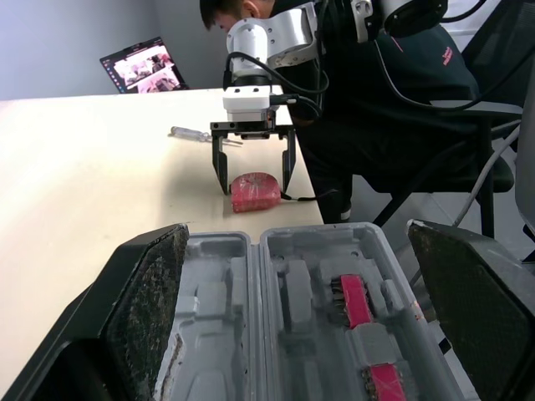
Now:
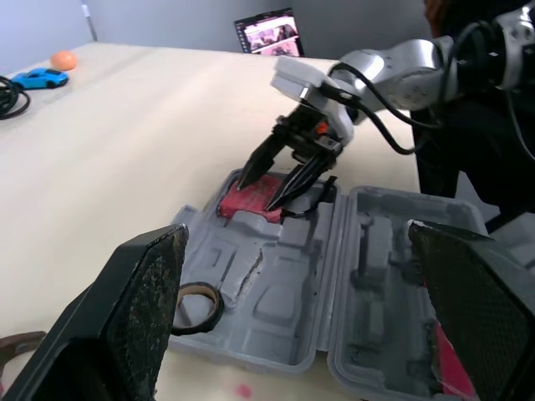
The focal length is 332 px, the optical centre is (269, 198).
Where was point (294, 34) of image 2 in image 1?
[170, 62]
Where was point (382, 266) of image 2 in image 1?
[307, 318]
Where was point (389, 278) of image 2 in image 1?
[317, 327]
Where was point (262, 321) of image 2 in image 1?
out of view
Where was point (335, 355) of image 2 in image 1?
out of view
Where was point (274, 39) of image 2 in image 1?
[149, 71]
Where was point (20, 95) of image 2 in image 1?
out of view
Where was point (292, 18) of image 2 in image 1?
[163, 47]
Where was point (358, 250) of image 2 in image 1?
[280, 305]
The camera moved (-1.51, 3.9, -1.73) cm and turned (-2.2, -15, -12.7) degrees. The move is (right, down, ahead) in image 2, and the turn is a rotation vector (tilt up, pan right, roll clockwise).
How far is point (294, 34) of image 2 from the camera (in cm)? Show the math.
Same point in image 1: (170, 62)
Lens distortion: small
With the camera's turn undone = (170, 62) rotated by (2.2, 15, 12.7) degrees = (291, 43)
Disparity in y = 43 - 34 = 9 px, too small to triangulate
Estimated depth ~ 109.0 cm
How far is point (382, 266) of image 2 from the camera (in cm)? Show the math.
Same point in image 1: (307, 318)
Lens distortion: small
With the camera's turn undone = (307, 318) rotated by (2.2, 15, 12.7) degrees = (370, 326)
Disparity in y = 326 - 266 = 60 px
Pixels from centre = 326 - 198 = 128 px
Depth = (focal length * move down - pixels from centre * move ahead) / disparity = (332 * 3.9 - 128 * (-1.73)) / 60 = (1294.8 - (-221.44)) / 60 = 1516.24 / 60 = 25.3 cm
